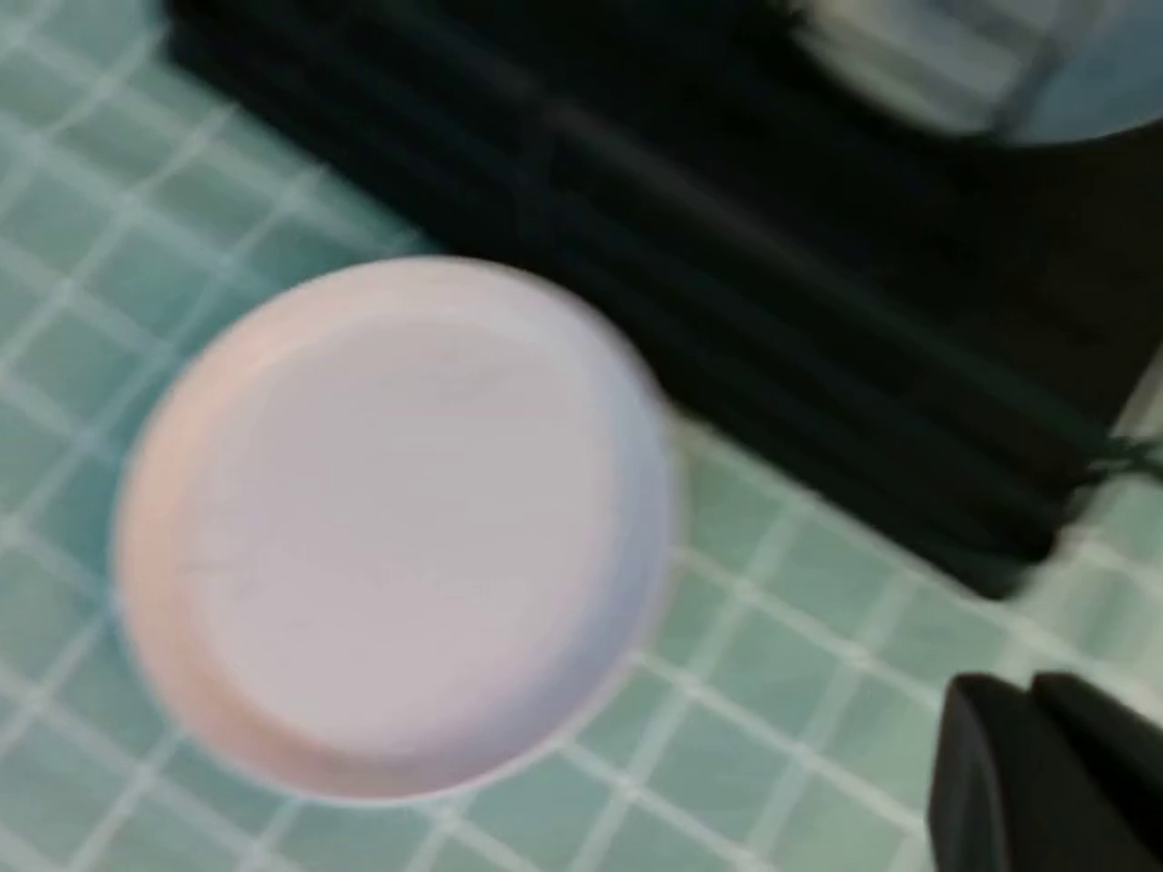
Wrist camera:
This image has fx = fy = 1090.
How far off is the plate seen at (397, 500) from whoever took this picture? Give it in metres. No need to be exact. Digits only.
0.41
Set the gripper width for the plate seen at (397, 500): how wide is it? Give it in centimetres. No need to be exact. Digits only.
20
